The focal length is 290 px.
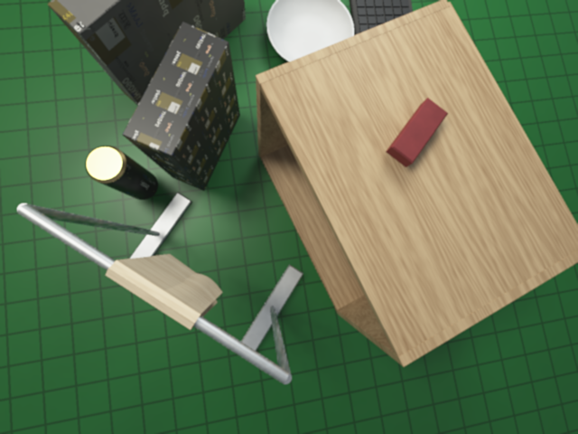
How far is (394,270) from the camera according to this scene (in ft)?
0.972

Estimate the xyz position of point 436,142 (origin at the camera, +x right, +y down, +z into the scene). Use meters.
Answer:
(0.161, -0.081, 0.318)

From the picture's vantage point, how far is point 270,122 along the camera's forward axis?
0.413m

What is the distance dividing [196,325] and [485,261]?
291 millimetres

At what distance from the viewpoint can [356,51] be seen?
1.059 feet

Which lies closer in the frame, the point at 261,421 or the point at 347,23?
the point at 261,421

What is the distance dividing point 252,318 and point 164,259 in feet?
0.855

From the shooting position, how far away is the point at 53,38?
544mm

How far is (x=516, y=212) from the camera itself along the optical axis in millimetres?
317

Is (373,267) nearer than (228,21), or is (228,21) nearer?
(373,267)

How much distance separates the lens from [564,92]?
63.3cm

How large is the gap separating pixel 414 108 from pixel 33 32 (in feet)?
2.260

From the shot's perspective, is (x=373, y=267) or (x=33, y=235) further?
(x=33, y=235)

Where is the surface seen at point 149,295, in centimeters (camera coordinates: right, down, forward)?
(-10.3, 5.8, 21.6)

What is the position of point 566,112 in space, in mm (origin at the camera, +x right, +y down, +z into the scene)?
(597, -224, 628)

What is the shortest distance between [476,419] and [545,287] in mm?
286

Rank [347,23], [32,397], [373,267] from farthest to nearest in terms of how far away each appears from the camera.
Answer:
[347,23]
[32,397]
[373,267]

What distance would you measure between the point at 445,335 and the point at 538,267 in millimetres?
129

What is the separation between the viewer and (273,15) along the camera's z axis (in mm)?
562

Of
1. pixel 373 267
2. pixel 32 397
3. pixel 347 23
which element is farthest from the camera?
pixel 347 23

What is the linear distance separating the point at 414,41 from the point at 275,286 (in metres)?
0.407

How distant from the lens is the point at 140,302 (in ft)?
1.646

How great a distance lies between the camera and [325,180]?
30.1cm
